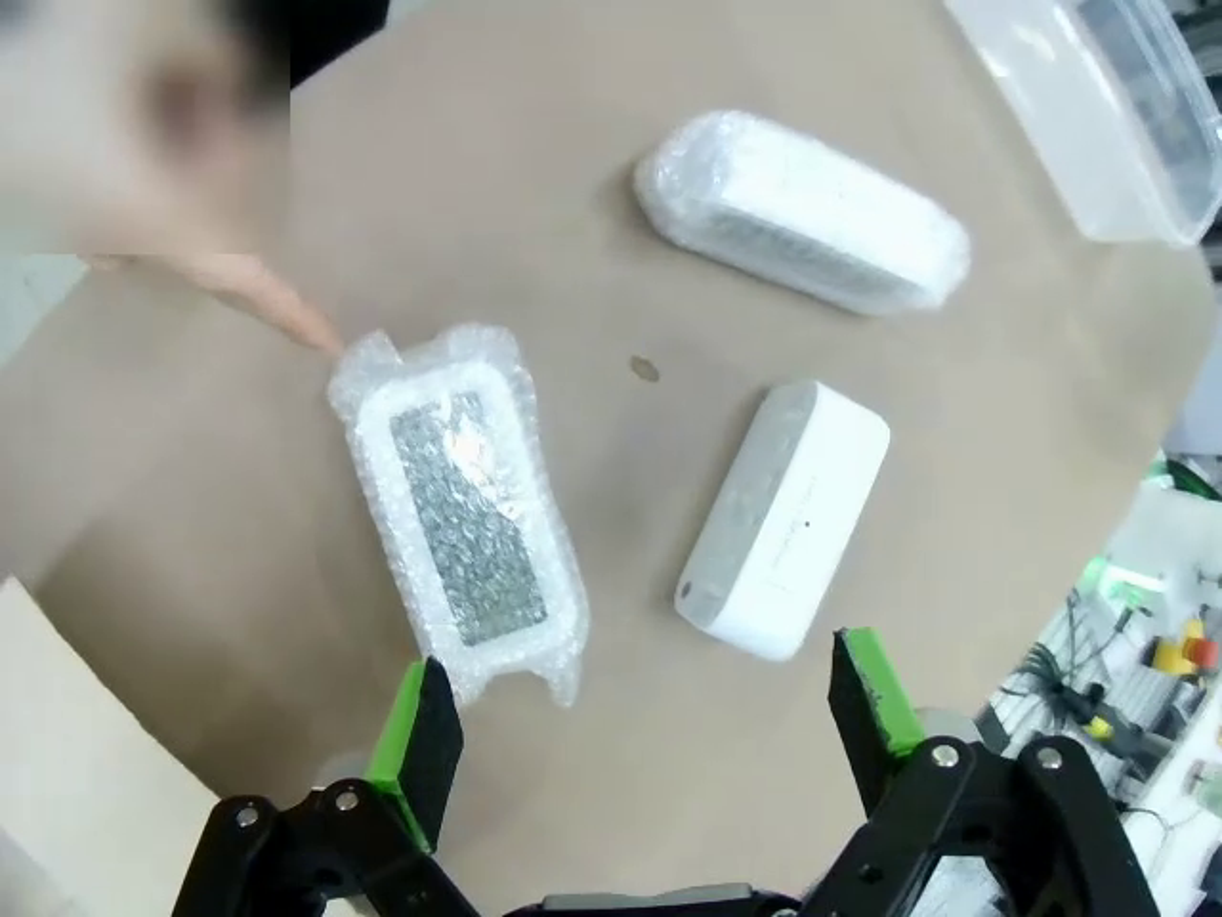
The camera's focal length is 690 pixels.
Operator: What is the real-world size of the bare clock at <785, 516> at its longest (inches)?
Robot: 5.2 inches
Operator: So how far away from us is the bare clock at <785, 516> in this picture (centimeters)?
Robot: 31.5 centimeters
